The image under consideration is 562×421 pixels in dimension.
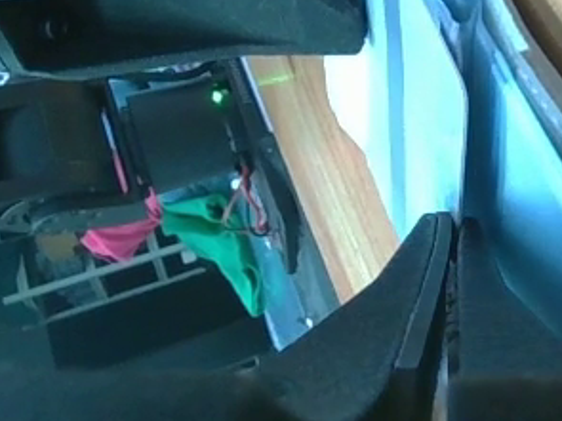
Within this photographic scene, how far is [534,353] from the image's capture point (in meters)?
0.082

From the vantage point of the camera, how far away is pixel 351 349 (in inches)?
3.39

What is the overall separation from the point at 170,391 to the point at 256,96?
45.7cm

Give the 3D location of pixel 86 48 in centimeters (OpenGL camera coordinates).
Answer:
(-4.4, 3.9, -20.6)

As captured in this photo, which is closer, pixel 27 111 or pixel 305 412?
pixel 305 412

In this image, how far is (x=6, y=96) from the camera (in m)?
0.475

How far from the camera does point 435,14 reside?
0.135 m

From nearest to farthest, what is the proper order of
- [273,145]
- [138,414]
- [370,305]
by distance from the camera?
[138,414] → [370,305] → [273,145]

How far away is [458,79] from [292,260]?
36.2 centimetres

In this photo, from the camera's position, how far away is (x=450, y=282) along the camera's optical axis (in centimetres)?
11.0

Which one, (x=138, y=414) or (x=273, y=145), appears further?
(x=273, y=145)

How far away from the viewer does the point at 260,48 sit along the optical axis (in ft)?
0.630

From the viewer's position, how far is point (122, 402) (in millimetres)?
36

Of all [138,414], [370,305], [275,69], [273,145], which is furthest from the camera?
[273,145]

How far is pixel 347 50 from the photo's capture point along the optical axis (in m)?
0.185

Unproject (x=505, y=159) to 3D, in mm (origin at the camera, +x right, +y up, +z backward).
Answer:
(34, 8, -122)

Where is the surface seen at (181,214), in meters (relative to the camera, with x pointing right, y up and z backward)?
(-0.098, -0.002, -0.929)

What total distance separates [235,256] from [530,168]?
2.550 ft

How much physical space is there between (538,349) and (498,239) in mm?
50

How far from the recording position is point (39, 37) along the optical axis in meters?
0.204

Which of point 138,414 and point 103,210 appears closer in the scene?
point 138,414

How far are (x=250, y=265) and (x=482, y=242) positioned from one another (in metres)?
0.735

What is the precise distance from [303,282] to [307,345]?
0.415 metres
